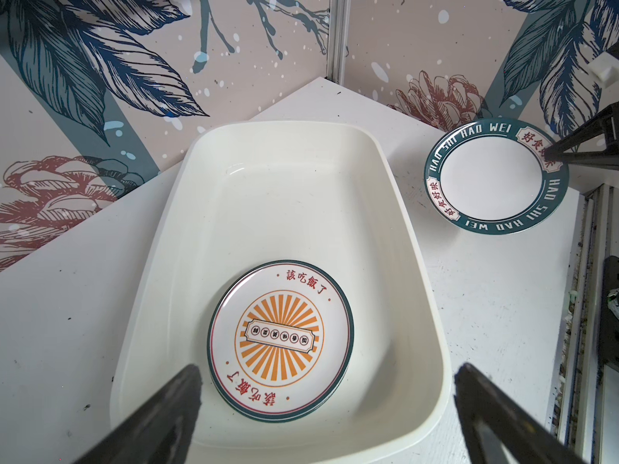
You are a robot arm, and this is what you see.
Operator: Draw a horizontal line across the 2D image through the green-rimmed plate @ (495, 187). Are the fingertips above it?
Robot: Nope.
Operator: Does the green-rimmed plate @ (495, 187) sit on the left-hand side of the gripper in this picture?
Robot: Nope.
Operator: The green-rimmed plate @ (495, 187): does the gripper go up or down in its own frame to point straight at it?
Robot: Down.
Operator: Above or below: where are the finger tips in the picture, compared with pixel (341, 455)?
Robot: Above.
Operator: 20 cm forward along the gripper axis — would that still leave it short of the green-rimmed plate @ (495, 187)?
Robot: Yep.
